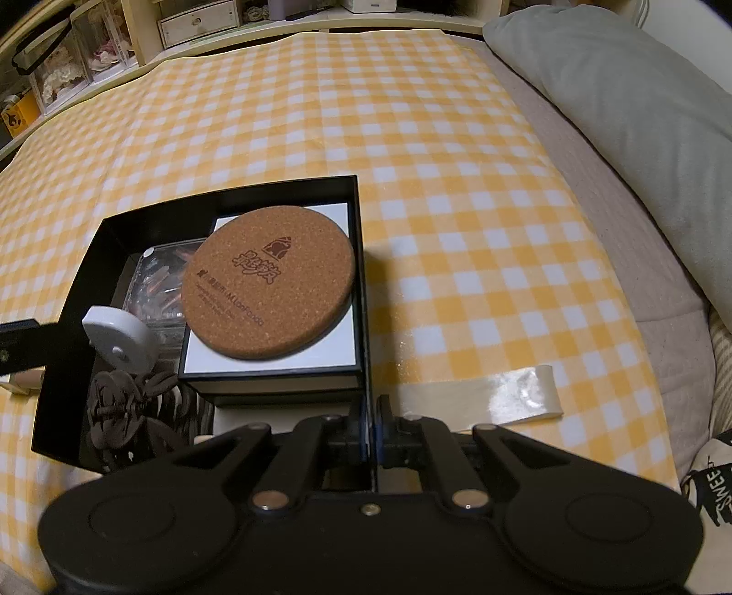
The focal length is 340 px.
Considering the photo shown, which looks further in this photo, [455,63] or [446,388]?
[455,63]

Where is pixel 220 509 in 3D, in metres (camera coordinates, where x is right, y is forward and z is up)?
(-0.027, 0.049, -0.034)

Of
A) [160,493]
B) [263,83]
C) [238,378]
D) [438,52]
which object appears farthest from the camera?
[438,52]

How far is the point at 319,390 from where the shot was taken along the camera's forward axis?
0.166 metres

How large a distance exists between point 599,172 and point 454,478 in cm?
41.4

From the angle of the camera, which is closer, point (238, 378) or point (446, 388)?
point (238, 378)

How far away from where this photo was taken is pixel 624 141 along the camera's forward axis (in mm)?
273

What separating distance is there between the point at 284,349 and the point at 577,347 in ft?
0.642

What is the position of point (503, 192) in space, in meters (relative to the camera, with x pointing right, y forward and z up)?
(0.116, 0.276, 0.112)

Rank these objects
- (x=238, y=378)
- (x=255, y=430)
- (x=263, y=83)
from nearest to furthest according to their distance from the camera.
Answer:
(x=255, y=430) < (x=238, y=378) < (x=263, y=83)

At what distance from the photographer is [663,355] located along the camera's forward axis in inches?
8.38

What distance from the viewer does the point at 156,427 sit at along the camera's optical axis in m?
0.145

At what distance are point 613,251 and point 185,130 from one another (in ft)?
1.620

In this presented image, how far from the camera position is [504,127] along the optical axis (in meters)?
0.329

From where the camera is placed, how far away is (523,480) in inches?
2.34

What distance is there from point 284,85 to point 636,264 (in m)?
0.456

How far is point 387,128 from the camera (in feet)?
1.030

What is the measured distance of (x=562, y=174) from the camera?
1.000 ft

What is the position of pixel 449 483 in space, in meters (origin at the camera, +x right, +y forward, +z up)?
(0.015, 0.061, -0.033)

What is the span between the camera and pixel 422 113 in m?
0.330

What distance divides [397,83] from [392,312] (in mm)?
326

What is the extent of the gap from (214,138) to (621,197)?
469mm

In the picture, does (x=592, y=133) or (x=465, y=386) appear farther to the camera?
(x=592, y=133)
